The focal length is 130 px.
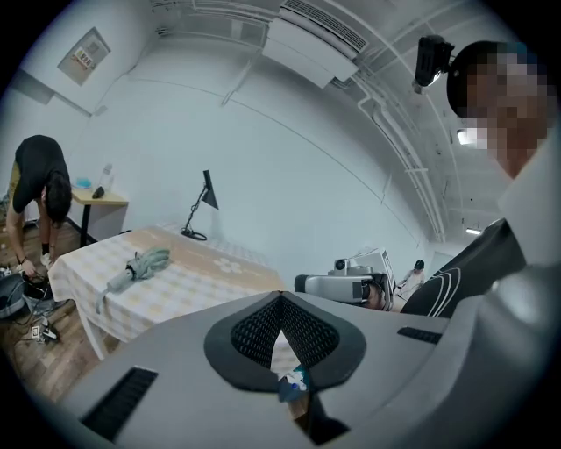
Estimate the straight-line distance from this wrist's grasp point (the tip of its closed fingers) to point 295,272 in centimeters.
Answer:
152.2

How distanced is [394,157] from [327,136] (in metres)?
1.596

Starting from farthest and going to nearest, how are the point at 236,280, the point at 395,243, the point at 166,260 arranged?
1. the point at 395,243
2. the point at 236,280
3. the point at 166,260

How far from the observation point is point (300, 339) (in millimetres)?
76

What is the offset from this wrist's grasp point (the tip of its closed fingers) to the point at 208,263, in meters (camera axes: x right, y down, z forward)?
(-0.405, 0.162, 0.559)

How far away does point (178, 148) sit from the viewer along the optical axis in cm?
101.6

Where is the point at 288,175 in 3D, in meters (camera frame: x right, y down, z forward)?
(0.100, -0.530, 1.370)

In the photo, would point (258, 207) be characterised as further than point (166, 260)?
Yes

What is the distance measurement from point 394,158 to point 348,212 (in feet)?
5.384

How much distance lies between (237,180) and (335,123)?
4.944 feet

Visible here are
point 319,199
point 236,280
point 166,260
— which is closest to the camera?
point 166,260

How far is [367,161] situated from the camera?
166.7 centimetres

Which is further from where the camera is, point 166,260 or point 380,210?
point 380,210

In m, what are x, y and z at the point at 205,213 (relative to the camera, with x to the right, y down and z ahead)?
(-0.719, -0.111, 1.184)

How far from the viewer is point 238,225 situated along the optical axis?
128.7 centimetres

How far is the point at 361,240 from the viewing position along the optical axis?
1.790 m

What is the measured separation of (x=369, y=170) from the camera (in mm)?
1693

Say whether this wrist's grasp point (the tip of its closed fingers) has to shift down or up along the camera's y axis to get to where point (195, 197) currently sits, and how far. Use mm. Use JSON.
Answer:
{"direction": "up", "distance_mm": 316}

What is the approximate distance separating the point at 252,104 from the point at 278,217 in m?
1.318

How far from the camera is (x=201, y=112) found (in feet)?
3.333

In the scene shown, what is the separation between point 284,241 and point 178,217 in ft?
3.687

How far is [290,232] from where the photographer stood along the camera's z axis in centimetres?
144.9

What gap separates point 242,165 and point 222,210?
1.599 feet

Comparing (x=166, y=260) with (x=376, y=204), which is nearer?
(x=166, y=260)

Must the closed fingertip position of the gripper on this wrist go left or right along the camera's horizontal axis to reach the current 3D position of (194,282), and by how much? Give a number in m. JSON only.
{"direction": "left", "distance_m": 0.355}

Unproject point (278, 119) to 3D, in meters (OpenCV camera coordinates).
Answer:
(-0.014, -1.186, 1.256)

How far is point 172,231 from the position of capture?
81.8cm
